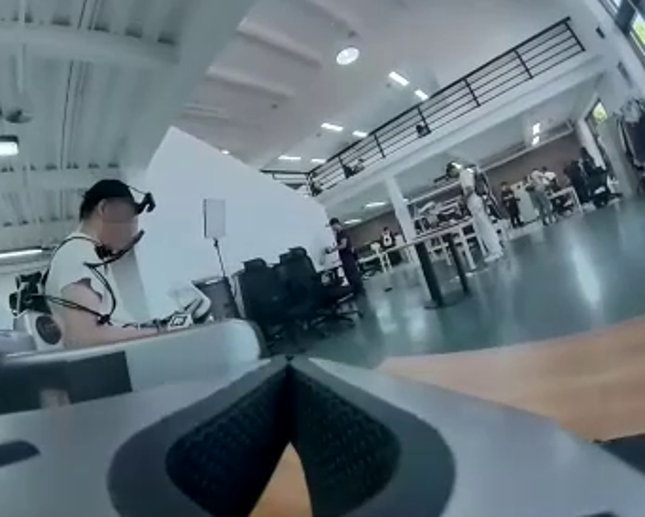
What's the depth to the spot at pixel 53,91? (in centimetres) 145.2 centimetres, roughly.
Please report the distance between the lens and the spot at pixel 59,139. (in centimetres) Depth: 198.6 centimetres.
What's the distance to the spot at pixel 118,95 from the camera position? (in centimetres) About 184.7 centimetres from the camera.
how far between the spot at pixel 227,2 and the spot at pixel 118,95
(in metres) Looks like 1.351 metres.
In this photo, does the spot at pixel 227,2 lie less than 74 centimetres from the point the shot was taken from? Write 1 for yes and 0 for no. 0
